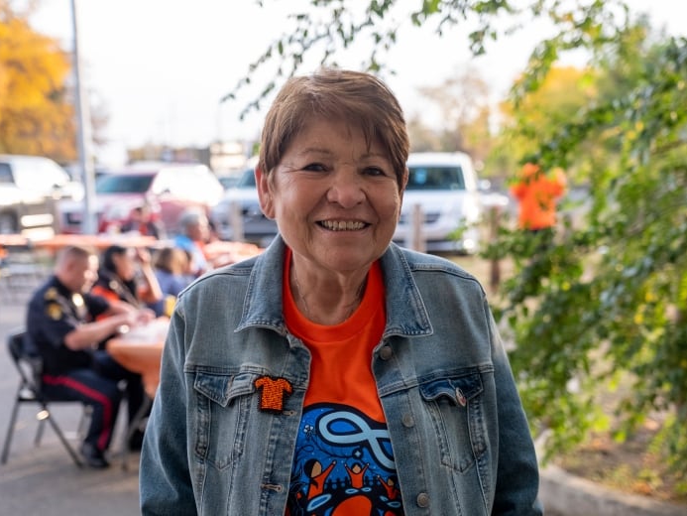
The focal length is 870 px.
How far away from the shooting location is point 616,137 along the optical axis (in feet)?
12.0

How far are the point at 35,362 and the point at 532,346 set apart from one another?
374 cm

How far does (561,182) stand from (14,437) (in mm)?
4519

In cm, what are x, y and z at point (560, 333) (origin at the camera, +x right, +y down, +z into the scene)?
(92, 32, 371)

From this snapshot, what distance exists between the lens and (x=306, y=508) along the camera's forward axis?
68.3 inches

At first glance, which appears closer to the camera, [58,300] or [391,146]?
[391,146]

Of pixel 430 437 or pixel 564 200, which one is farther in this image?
pixel 564 200

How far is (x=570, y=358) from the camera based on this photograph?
370 centimetres

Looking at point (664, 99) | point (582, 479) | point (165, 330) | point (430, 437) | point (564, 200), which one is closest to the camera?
point (430, 437)

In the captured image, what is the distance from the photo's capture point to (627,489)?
4.87 metres

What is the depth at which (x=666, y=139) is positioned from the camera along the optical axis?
3.73 m

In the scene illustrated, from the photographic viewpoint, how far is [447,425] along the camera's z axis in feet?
5.88

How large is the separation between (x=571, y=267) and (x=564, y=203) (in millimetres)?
378

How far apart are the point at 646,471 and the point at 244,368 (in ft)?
12.4

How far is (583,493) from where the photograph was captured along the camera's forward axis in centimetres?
461

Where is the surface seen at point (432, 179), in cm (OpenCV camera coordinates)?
(172, -152, 1681)

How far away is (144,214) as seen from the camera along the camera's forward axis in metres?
13.6

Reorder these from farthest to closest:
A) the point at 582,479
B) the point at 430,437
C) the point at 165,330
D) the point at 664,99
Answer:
1. the point at 165,330
2. the point at 582,479
3. the point at 664,99
4. the point at 430,437

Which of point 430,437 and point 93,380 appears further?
point 93,380

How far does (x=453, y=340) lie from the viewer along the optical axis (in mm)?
1841

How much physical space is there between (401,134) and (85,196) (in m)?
12.7

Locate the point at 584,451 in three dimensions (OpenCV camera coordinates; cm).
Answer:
(152, 122, 552)

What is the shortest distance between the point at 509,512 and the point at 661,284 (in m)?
2.30
